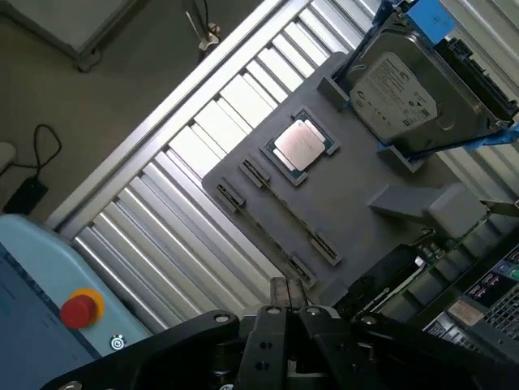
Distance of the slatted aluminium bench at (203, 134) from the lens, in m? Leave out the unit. 0.356
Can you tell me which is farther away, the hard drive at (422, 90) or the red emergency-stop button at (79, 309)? red emergency-stop button
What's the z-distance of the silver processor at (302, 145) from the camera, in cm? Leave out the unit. 32.8
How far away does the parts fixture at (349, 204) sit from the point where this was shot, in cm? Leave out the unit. 34.4
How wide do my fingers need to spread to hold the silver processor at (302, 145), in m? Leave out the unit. 0.049
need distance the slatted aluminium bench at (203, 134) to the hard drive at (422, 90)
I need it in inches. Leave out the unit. 8.7
